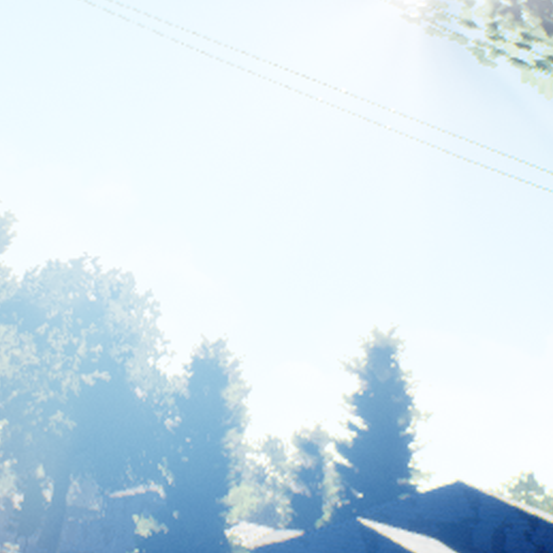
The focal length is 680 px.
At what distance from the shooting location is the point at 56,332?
4264 centimetres

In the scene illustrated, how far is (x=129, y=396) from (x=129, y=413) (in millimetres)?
1958

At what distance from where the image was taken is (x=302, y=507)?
72.6 m

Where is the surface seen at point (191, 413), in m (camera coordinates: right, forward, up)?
(-5.66, 42.81, -8.13)

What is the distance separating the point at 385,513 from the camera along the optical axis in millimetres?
46852

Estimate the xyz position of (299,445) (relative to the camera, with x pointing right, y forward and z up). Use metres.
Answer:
(1.41, 74.38, -16.74)

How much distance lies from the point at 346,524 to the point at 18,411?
62.2 ft

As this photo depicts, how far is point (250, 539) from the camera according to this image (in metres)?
58.0

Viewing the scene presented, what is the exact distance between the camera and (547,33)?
10.2 meters

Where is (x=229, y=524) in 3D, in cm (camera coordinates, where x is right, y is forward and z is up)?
(-318, 4083, -1374)

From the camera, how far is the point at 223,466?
40.8 m

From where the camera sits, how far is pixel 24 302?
72.0 meters

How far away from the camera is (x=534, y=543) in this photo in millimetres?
41280

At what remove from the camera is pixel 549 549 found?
1605 inches
